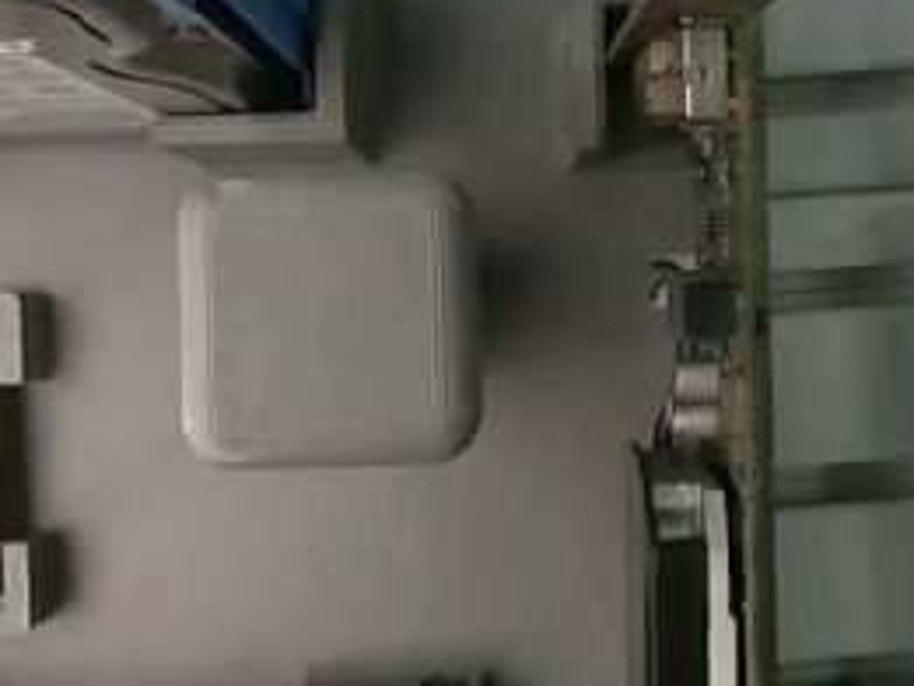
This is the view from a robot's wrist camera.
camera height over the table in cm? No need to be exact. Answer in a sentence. The camera is at 28 centimeters.
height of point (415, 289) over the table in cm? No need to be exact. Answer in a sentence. It's 14 centimeters up.
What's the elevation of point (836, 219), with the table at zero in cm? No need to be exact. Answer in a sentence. Its height is 0 centimeters.
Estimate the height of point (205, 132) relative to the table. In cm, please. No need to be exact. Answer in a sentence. Its height is 4 centimeters.
